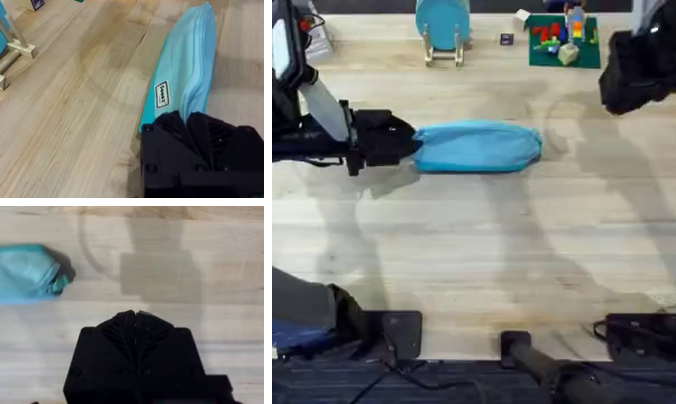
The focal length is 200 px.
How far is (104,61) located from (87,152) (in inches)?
5.87

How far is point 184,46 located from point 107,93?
13.6 cm

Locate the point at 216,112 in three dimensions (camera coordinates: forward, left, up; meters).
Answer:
(0.289, -0.123, -0.021)

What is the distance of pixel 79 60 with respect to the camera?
328 millimetres

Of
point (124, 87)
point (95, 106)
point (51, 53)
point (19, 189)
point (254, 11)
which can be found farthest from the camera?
point (254, 11)

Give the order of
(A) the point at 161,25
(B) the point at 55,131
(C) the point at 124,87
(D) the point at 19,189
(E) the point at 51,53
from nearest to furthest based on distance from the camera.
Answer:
(D) the point at 19,189
(B) the point at 55,131
(C) the point at 124,87
(E) the point at 51,53
(A) the point at 161,25

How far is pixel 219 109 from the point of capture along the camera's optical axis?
0.957ft

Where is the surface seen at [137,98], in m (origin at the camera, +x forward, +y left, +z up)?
(0.294, -0.009, 0.000)

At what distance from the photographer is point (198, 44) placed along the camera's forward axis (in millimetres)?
199

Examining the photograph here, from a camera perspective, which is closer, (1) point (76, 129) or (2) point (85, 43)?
(1) point (76, 129)

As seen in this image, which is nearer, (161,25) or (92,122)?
(92,122)

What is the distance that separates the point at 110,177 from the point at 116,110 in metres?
0.09

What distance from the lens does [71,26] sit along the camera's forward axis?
0.37m

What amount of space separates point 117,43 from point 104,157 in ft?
0.65

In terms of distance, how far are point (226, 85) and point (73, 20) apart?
295mm

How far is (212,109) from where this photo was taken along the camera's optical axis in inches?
11.48

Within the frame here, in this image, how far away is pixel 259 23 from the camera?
1.326 ft

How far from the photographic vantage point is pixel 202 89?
187 millimetres

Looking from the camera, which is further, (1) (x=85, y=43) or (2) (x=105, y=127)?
(1) (x=85, y=43)

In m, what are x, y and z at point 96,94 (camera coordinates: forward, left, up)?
(0.295, 0.052, 0.007)

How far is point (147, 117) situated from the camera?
21.5 cm

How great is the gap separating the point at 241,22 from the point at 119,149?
0.36 meters

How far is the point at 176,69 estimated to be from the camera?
20.9 centimetres
